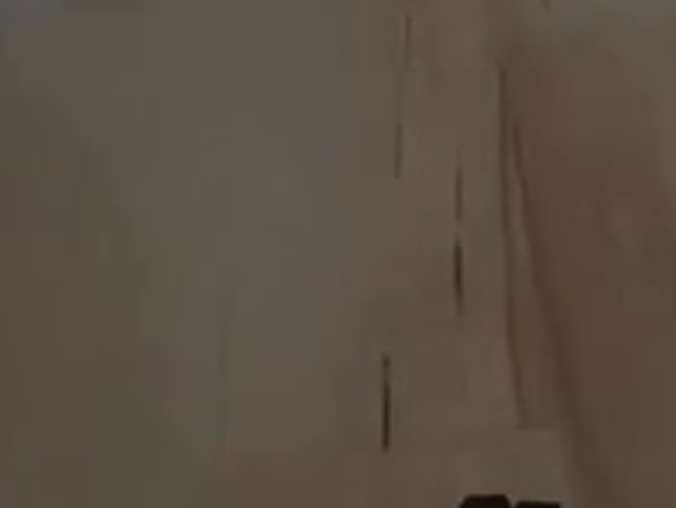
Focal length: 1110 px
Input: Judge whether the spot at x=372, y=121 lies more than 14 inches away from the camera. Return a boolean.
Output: false
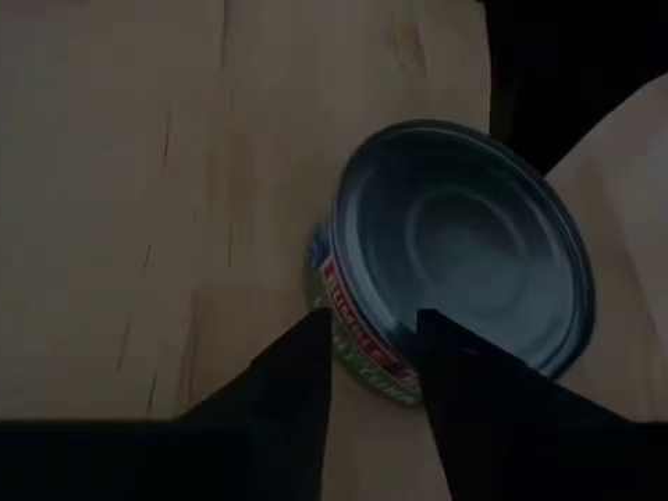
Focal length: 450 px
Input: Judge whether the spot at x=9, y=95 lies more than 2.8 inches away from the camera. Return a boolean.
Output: true
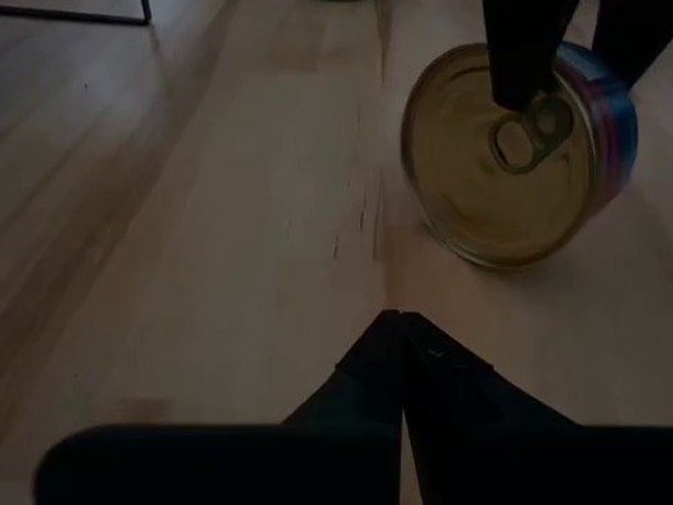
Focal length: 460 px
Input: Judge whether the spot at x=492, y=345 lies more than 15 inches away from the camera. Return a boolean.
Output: false
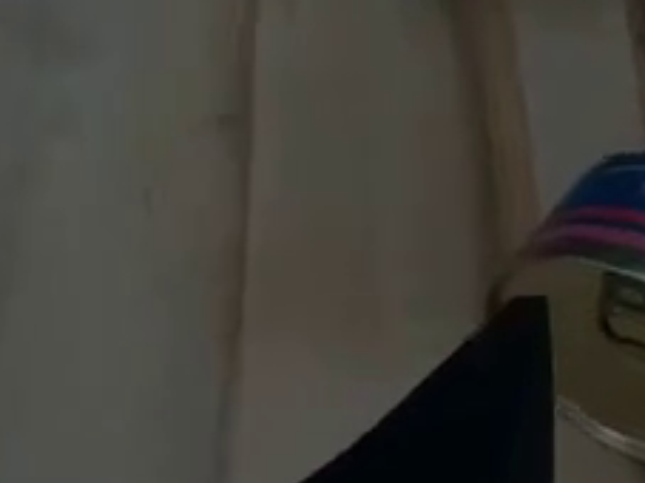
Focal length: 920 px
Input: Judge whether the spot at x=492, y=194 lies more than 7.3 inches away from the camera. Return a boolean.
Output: true
